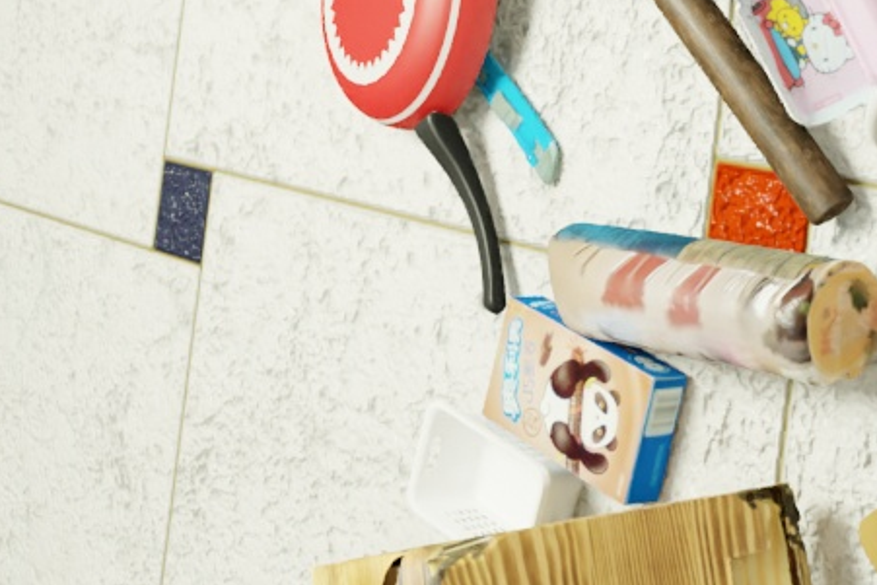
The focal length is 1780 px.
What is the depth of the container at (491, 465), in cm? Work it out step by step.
Opposite edges: (418, 432), (573, 516)
Real size ≈ 11.9 cm
Size in pixels = √((573 − 418)² + (516 − 432)²) = 176 px
Depth = focal length × real size ÷ size in pixels = 1780 × 11.9 ÷ 176 = 120.4 cm
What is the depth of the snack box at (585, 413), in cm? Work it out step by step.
Opposite edges: (497, 353), (673, 447)
Real size ≈ 13.1 cm
Size in pixels = √((673 − 497)² + (447 − 353)²) = 200 px
Depth = focal length × real size ÷ size in pixels = 1780 × 13.1 ÷ 200 = 116.6 cm
